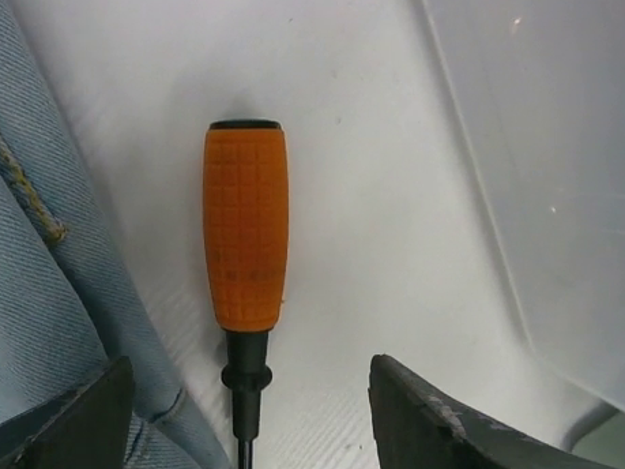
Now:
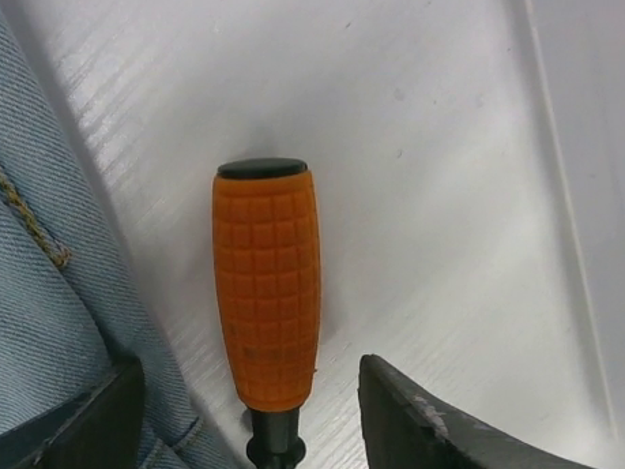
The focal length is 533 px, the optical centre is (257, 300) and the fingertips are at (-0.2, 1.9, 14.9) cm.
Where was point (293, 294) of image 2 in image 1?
[270, 225]
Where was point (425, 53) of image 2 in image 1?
[351, 41]
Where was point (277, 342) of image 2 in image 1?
[255, 266]
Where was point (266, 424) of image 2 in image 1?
[241, 346]
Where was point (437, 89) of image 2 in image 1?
[363, 68]
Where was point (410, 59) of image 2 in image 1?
[340, 45]
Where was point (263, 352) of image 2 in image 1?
[243, 274]
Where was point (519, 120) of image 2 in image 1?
[427, 91]
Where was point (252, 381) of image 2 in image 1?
[232, 302]
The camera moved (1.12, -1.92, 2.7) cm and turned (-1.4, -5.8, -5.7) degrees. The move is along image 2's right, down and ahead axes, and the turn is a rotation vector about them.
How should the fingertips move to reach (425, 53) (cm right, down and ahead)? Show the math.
In image 1: (351, 41)
Lens distortion: small
Without the rotation = (351, 41) rotated by (1.4, 5.8, 5.7) degrees = (437, 31)
Parallax in y = 31 - 53 = -22 px
Pixels from centre = 31 - 300 = -269 px
Depth = (focal length * move down - pixels from centre * move ahead) / parallax = (533 * (-1.92) - (-269) * 2.7) / (-22) = (-1023.36 - (-726.3)) / (-22) = -297.06 / (-22) = 13.5 cm
Right of the camera = (x - centre x) * depth / focal length = (425 - 257) * 13.5 / 533 = 4.3 cm
Down from the camera = (y - centre y) * depth / focal length = (53 - 300) * 13.5 / 533 = -6.3 cm
Offset = (right, down, depth) - fingertips = (4.3, -6.3, 13.5) - (-0.2, 1.9, 14.9) = (4.5, -8.2, -1.4) cm
If I closed now, would that point be between the fingertips? no
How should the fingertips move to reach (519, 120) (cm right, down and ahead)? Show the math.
In image 1: (427, 91)
Lens distortion: small
Without the rotation = (427, 91) rotated by (1.4, 5.8, 5.7) degrees = (513, 89)
Parallax in y = 89 - 120 = -31 px
Pixels from centre = 89 - 300 = -211 px
Depth = (focal length * move down - pixels from centre * move ahead) / parallax = (533 * (-1.92) - (-211) * 2.7) / (-31) = (-1023.36 - (-569.7)) / (-31) = -453.66 / (-31) = 14.6 cm
Right of the camera = (x - centre x) * depth / focal length = (519 - 257) * 14.6 / 533 = 7.2 cm
Down from the camera = (y - centre y) * depth / focal length = (120 - 300) * 14.6 / 533 = -4.9 cm
Offset = (right, down, depth) - fingertips = (7.2, -4.9, 14.6) - (-0.2, 1.9, 14.9) = (7.4, -6.8, -0.3) cm
If I closed now, would that point be between the fingertips? no
